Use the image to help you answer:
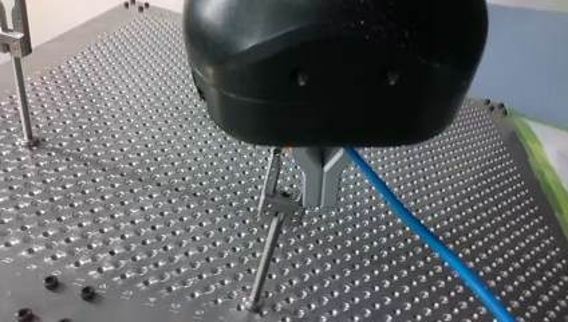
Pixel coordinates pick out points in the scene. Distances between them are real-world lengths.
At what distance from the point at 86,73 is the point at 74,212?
0.29 m

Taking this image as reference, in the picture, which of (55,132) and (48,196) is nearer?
(48,196)

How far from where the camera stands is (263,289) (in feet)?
1.19

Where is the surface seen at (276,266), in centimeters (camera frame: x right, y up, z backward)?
(-1.0, -9.1, -38.7)

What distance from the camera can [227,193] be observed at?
1.485 feet

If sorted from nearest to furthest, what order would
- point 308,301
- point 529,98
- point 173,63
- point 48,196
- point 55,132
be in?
1. point 308,301
2. point 48,196
3. point 55,132
4. point 173,63
5. point 529,98

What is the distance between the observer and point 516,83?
1.05 m

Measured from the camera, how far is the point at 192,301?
13.31 inches

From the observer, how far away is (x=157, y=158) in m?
0.47

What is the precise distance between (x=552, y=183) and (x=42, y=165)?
71.3cm

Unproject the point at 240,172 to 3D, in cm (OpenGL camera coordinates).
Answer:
(-5.6, -0.3, -48.8)

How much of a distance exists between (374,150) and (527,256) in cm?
23.5

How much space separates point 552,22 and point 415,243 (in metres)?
1.06

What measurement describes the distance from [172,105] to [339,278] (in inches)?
13.40

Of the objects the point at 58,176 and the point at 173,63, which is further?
the point at 173,63

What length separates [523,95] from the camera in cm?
102.7

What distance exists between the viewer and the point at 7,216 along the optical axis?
362 millimetres

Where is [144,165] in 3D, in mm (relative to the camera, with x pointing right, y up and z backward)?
(-161, 5, -458)

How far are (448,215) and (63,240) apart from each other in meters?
0.43

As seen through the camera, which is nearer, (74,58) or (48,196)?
(48,196)

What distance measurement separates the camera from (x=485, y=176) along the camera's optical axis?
61.6cm

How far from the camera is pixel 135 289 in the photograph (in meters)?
0.34

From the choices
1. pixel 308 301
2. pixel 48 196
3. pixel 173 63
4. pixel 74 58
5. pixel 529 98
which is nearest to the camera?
pixel 308 301
